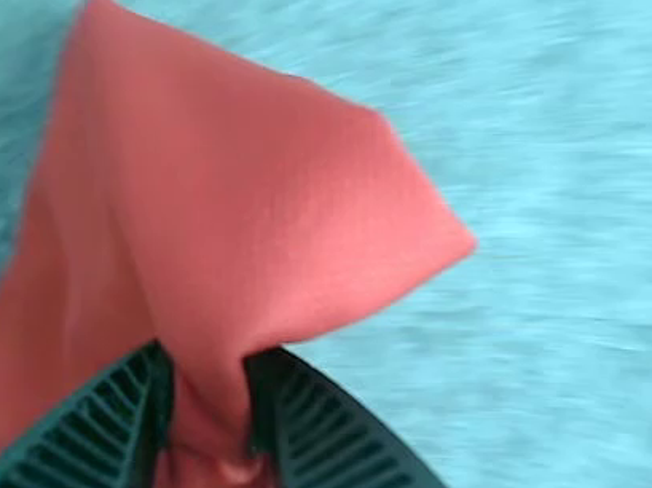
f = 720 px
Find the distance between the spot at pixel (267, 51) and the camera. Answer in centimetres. 27.6 cm.
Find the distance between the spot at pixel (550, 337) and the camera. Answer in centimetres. 26.2 cm.
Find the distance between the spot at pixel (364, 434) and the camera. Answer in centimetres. 10.4 cm.
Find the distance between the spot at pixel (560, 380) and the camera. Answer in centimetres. 26.0 cm.
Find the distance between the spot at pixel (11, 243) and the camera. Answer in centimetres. 25.9 cm.
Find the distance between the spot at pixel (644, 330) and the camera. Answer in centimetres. 26.4 cm.
